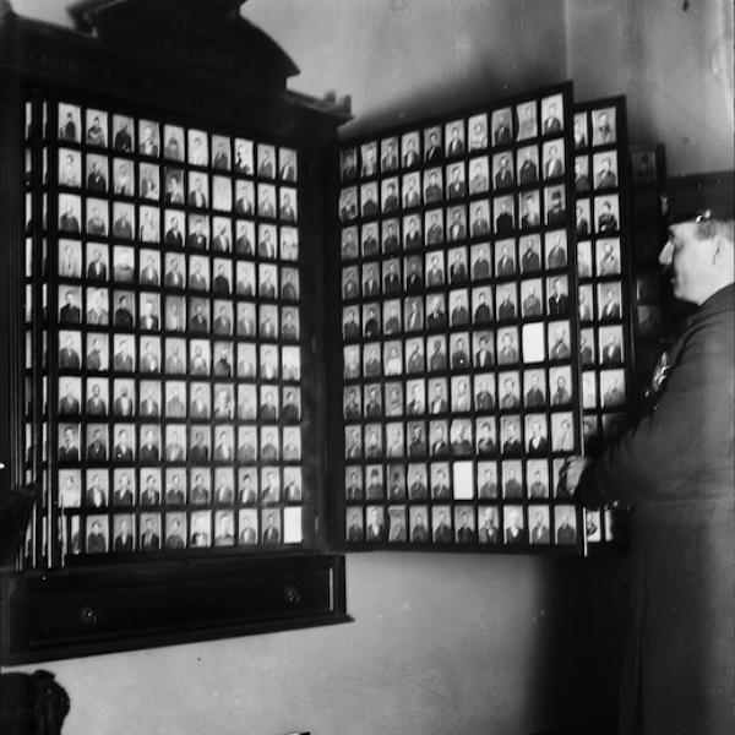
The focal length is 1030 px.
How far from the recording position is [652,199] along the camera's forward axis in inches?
88.7

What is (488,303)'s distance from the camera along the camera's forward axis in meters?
2.22

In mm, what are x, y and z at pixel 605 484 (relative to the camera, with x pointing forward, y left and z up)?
(2029, -471, -231)

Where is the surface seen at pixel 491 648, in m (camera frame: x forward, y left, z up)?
(2.55, -0.31, -0.70)

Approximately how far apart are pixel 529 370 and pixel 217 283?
0.68 meters

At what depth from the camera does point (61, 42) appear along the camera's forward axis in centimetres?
186

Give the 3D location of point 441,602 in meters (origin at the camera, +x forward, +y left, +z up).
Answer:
(2.46, -0.18, -0.56)

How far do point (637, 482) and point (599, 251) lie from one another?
0.54 m

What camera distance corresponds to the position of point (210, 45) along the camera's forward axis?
211 cm

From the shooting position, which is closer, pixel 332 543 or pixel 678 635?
pixel 678 635

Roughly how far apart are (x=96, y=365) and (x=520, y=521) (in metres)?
0.93

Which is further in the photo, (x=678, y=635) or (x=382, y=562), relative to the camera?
(x=382, y=562)

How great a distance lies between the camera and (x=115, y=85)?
1.98m

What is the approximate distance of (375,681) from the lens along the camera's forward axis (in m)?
2.33

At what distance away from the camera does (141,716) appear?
1938 millimetres

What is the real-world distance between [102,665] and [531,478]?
0.93 meters

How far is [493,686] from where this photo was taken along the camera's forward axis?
254 centimetres

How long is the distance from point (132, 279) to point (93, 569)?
1.81 feet

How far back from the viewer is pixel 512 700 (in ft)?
8.43

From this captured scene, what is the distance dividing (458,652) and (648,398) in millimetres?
787

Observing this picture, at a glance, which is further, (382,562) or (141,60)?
(382,562)
